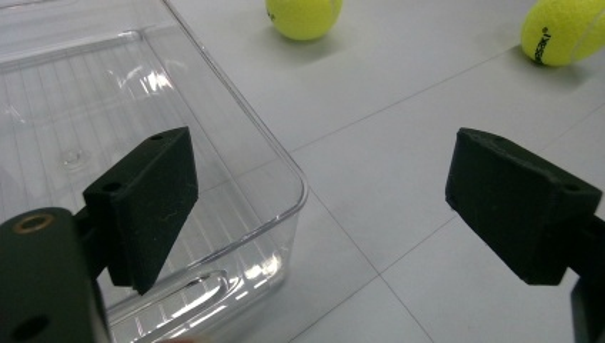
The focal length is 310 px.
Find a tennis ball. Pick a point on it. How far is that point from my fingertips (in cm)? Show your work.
Where the fingertips would meet: at (316, 158), depth ≈ 10.8 cm
Tennis ball: at (303, 17), depth ≈ 24.6 cm
Ahead = object depth − fingertip depth = 24.6 − 10.8 = 13.8 cm
Right of the fingertips ≈ -0.4 cm
Down from the fingertips ≈ -11.8 cm
Distance = √(ahead² + right² + down²) = √(13.8² + (-0.4)² + (-11.8)²) = 18.2 cm
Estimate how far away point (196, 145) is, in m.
0.20
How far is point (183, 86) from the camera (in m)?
0.23
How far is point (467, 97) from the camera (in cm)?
25.6
